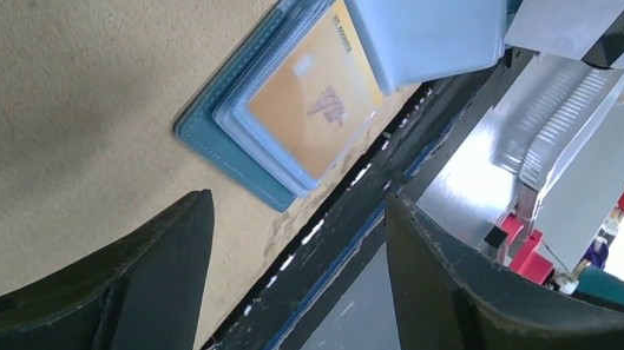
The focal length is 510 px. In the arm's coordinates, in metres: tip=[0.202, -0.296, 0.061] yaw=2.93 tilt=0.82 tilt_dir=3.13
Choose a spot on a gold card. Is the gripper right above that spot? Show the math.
Gold card: pixel (314, 104)
Spot straight below the gripper: (194, 122)
Offset right in the image ≈ 0.052 m
Offset up in the image ≈ -0.017 m (measured parallel to the ground, though from here the point appears above the landing spot)
Image right, in the arm's axes = (cos(yaw), sin(yaw)) = (cos(2.93), sin(2.93)) = (-0.978, 0.210)
Image up, in the arm's axes = (-sin(yaw), cos(yaw)) = (-0.210, -0.978)
Move = offset right × image right + offset up × image up = 0.052 × (-0.978, 0.210) + (-0.017) × (-0.210, -0.978) = (-0.047, 0.028) m
Target = tip + move = (0.202, -0.296) + (-0.047, 0.028) = (0.155, -0.268) m
Length of the move = √((-0.047)² + 0.028²) = 0.055 m
Lined up (within 0.02 m)? 0.055 ≥ 0.02, so no
